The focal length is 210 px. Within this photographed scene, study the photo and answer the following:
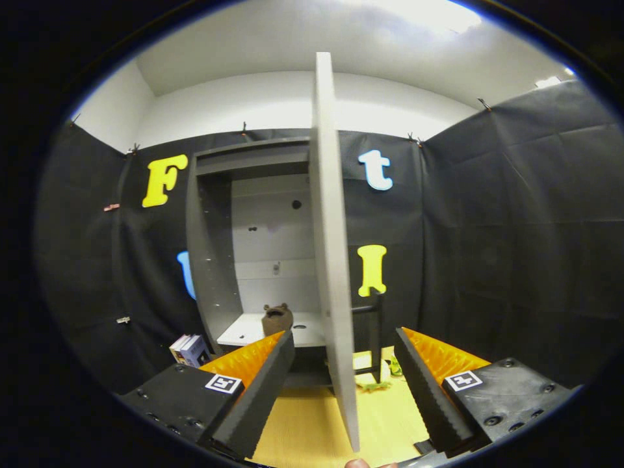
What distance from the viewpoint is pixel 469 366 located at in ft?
0.211

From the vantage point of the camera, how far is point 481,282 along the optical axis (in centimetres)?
70.3

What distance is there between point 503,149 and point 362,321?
118.8 cm

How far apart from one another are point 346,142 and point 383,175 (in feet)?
0.986

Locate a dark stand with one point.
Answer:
[374,331]

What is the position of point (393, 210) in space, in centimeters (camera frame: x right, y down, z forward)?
(43.5, -15.1, 108.1)

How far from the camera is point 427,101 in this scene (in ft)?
3.833

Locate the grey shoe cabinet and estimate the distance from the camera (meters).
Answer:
[210, 260], 0.605 meters

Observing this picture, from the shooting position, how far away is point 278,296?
0.764 metres

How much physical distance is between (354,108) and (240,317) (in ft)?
4.714

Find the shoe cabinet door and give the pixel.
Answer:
(333, 260)

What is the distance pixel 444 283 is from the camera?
95.2 cm

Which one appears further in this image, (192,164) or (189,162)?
(189,162)

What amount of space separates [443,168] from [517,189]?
494 millimetres

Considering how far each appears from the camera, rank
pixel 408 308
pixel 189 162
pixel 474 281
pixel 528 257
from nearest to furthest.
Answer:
1. pixel 528 257
2. pixel 474 281
3. pixel 189 162
4. pixel 408 308

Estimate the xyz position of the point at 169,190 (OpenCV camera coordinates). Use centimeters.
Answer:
(-72.5, -25.3, 87.2)

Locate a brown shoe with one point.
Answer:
[277,318]

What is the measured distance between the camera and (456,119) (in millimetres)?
1167

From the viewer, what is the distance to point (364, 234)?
3.484 feet

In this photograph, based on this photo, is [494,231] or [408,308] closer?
[494,231]

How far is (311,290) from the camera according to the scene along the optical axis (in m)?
0.766
